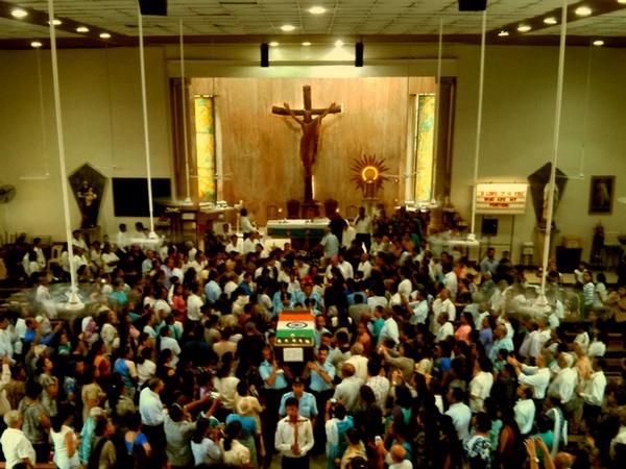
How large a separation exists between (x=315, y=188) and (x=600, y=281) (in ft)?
31.3

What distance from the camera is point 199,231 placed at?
14695 mm

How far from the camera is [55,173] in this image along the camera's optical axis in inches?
629

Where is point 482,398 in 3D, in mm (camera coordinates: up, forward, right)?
(-1701, 6590, 1755)

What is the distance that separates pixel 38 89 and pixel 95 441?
1195 centimetres

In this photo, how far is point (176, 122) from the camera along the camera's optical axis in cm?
1527

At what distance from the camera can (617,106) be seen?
14.9 m

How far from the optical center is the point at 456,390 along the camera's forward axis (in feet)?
19.7

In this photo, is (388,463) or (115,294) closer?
(388,463)

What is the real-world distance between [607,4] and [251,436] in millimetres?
7708

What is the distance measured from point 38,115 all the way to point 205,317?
9.78m

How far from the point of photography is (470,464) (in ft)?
18.2

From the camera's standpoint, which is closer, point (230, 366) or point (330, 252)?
point (230, 366)

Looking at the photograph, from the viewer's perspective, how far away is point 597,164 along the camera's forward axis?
1515cm

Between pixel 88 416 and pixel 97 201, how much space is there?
10.3 metres

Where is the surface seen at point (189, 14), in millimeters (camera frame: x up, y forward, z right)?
(3496, 10086, -1959)

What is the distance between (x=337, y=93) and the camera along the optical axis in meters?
17.8

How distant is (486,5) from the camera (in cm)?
876

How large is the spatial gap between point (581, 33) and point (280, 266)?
25.5 ft

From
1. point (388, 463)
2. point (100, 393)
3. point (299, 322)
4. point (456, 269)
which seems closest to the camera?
point (388, 463)

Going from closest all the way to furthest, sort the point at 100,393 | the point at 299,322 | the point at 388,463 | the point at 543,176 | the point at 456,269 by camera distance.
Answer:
the point at 388,463 → the point at 100,393 → the point at 299,322 → the point at 456,269 → the point at 543,176

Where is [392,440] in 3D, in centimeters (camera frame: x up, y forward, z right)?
(-179, 553, 69)

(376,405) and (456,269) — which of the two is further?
(456,269)
